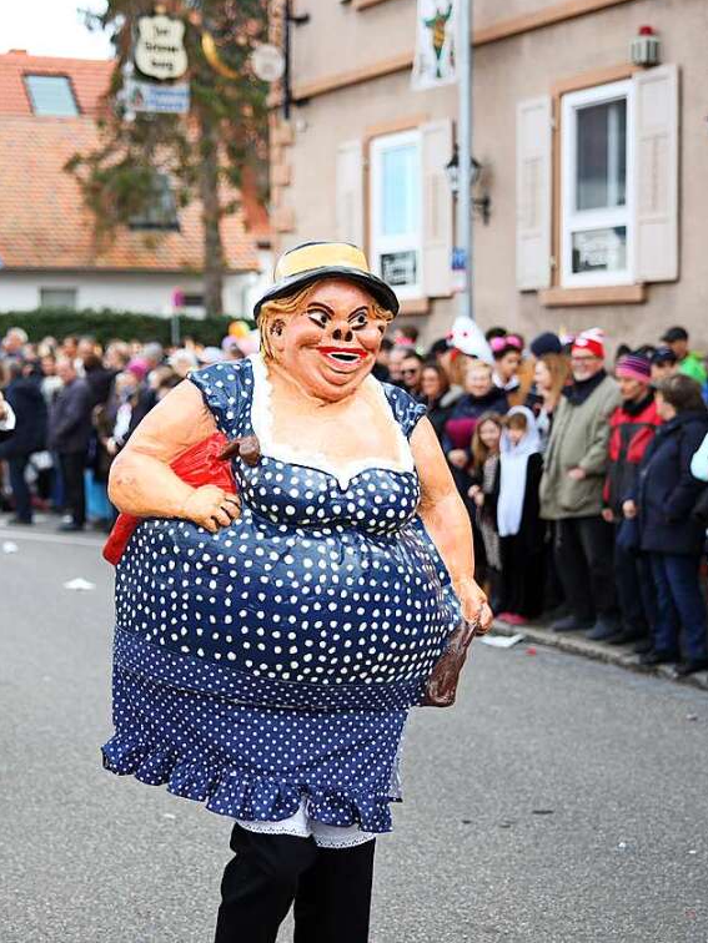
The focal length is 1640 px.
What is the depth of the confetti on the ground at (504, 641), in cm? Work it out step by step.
Edge pixels: (479, 642), (523, 640)
Actual span ~ 27.0 cm
Span in the image = sqrt((523 - 479)**2 + (642 - 640)**2) = 44 px
Distance from the camera = focal length * actual span / span in the image = 1640 * 27.0 / 44 = 1006.4 cm
